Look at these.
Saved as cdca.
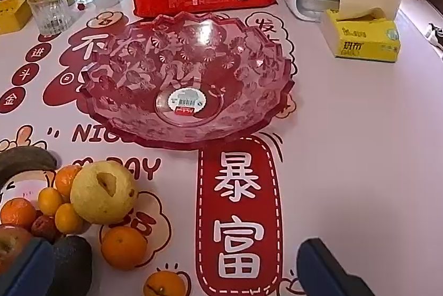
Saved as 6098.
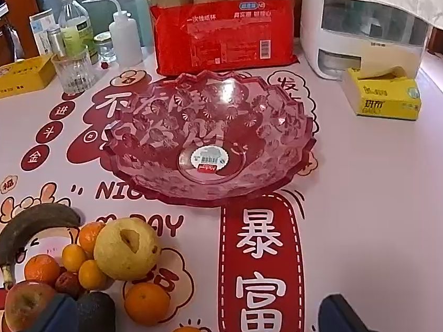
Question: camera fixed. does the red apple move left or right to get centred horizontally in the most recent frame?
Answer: right

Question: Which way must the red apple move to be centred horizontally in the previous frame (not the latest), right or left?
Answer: right

